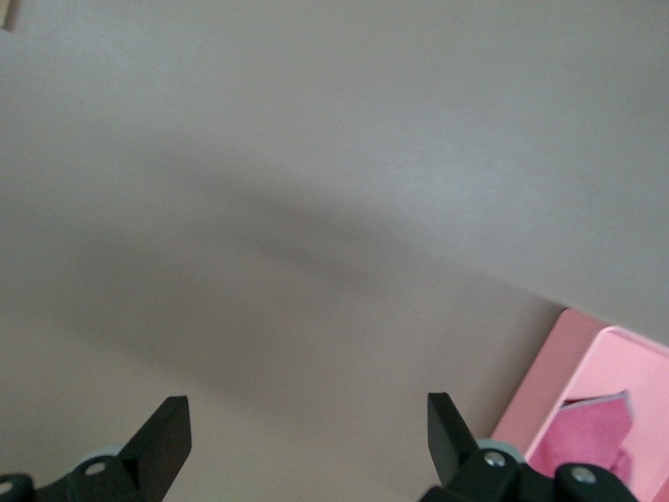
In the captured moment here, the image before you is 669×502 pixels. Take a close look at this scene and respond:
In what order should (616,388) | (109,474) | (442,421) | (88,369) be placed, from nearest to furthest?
(109,474) < (442,421) < (616,388) < (88,369)

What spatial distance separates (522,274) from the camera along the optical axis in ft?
1.663

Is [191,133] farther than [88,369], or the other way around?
[88,369]

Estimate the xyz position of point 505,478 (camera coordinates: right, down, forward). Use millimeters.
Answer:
(41, 54, 97)

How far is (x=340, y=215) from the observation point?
0.520 metres

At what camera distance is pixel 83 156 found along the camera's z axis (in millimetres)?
542

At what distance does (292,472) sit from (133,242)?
398 millimetres

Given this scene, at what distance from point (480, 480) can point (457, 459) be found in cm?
1.7

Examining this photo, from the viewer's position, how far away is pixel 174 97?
51.8 centimetres

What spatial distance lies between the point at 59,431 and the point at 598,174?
83.6cm

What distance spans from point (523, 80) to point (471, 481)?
0.492 meters

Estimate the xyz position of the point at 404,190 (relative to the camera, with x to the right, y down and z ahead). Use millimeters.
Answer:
(84, -77, 507)

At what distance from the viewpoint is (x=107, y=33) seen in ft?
1.688

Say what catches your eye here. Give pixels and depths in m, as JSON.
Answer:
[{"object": "bin", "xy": [554, 378], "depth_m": 0.449}]

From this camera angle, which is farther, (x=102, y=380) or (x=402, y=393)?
(x=102, y=380)

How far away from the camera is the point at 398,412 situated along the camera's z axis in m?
0.552

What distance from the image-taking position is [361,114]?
1.633 feet

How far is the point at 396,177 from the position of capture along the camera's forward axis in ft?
1.657
